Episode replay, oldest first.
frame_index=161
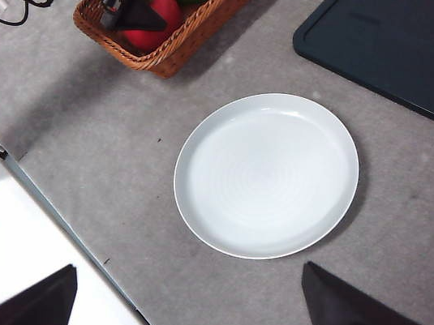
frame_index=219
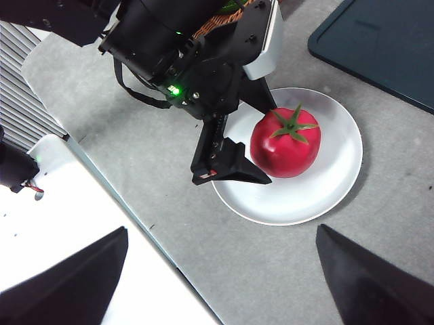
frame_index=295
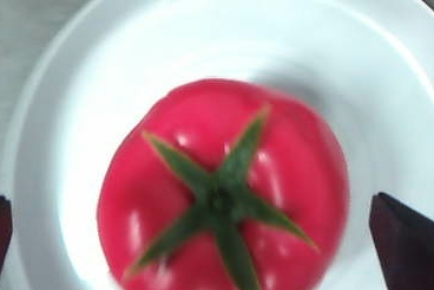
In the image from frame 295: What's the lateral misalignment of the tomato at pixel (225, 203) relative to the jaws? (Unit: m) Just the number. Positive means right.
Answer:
+0.01
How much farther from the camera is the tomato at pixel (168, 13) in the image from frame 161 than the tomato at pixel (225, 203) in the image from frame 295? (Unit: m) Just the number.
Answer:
0.32
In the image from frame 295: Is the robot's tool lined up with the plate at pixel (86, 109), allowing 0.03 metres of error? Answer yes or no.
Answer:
No.
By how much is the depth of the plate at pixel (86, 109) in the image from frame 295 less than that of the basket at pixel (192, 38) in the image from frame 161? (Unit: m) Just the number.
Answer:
0.23
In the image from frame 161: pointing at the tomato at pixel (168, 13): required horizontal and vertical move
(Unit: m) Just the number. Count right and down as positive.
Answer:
[-0.03, -0.11]
